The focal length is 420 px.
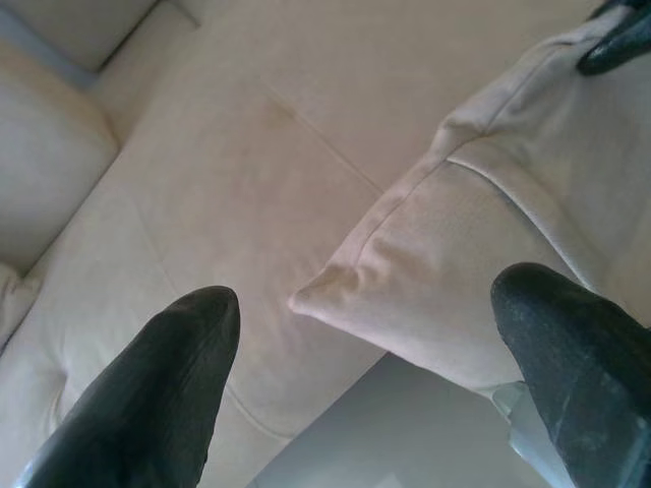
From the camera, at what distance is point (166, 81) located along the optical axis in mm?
829

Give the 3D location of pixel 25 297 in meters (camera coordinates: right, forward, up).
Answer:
(-0.585, 0.794, -0.098)

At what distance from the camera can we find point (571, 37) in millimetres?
245

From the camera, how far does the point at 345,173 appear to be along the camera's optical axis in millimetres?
475

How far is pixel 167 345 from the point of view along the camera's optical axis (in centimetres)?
7.0

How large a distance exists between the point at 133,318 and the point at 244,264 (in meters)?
0.214

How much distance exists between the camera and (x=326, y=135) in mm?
510

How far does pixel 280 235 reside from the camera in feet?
1.621

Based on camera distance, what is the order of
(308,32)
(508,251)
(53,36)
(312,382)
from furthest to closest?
1. (53,36)
2. (308,32)
3. (312,382)
4. (508,251)

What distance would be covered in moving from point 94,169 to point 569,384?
95.3cm

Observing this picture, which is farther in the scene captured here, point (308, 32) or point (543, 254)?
point (308, 32)

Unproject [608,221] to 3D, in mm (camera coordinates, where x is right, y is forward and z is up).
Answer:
(181, 271, 16)

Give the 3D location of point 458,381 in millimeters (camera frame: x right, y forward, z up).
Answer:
(100, 328, -107)

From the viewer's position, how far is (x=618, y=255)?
0.921 feet

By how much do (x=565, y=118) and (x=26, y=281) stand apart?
0.928m

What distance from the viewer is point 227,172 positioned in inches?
23.21

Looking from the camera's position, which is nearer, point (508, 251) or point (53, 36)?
point (508, 251)

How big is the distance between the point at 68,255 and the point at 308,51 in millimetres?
604

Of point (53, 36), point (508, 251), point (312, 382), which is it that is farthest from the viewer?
point (53, 36)

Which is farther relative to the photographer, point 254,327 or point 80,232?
point 80,232

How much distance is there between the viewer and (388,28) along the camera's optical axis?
0.514 metres

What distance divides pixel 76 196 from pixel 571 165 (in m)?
0.906

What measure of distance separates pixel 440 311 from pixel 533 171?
0.103 m
